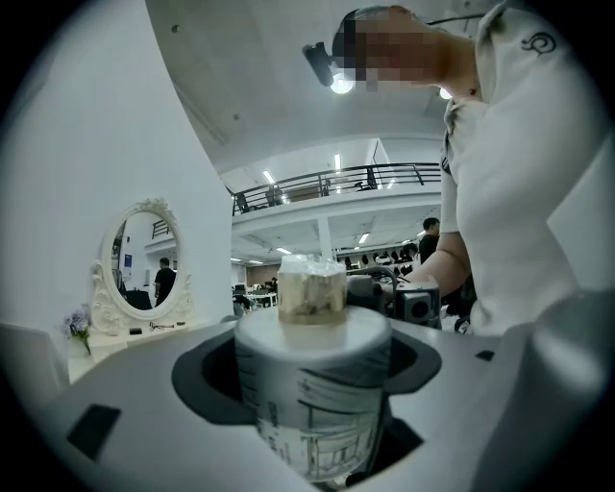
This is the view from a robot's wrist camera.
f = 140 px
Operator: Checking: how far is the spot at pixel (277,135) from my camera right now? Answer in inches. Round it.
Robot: Estimated at 150 inches.
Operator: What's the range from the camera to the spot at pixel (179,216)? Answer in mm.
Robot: It's roughly 809 millimetres from the lens.
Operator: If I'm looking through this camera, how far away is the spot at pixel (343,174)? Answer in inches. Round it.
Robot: It's about 147 inches away.
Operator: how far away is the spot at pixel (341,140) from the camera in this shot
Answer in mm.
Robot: Close to 3950 millimetres.
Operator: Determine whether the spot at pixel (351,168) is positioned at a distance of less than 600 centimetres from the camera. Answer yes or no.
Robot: Yes.
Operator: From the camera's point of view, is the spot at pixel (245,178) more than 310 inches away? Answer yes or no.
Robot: No.
